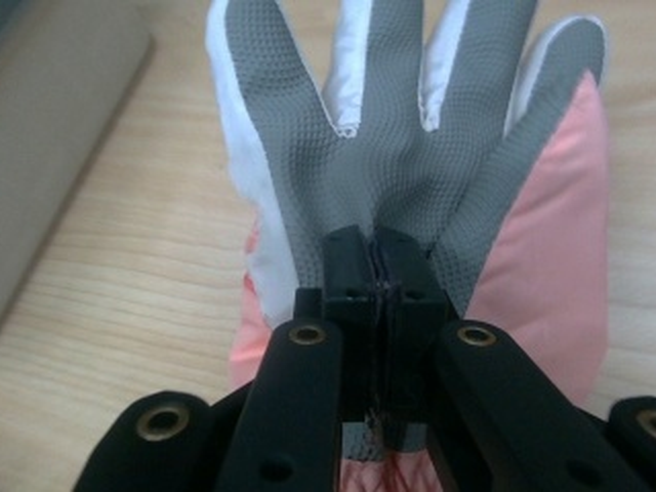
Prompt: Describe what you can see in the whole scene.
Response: A glove with a textured grey palm, white edging and pink fabric lies on a light wood-grain surface. My black gripper, with brass-coloured rings at its joints, reaches over the lower part of it. A plain beige-grey object sits at the left edge of the view.

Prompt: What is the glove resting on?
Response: The glove is lying on a light wood-grain surface.

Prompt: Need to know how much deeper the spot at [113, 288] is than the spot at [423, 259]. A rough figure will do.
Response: around 12 centimeters

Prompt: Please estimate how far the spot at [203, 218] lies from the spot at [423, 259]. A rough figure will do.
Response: around 15 centimeters

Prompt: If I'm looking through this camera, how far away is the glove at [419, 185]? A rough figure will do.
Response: around 13 centimeters

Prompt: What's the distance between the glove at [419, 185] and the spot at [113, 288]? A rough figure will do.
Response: around 16 centimeters

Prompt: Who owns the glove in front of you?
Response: I can't tell from a photo.

